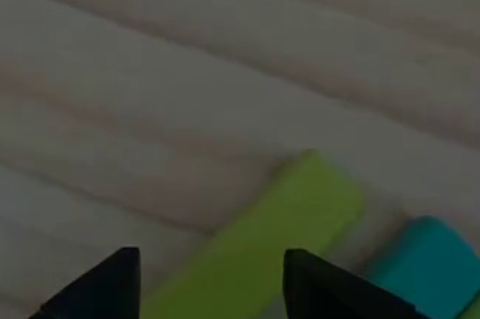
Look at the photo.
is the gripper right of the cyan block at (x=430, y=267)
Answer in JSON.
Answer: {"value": false}
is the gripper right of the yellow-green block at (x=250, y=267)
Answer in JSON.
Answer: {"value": false}
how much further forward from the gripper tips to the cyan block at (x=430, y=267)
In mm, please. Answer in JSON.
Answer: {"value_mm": 21}
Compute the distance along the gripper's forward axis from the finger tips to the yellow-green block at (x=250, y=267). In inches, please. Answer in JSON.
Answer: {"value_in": 1.0}
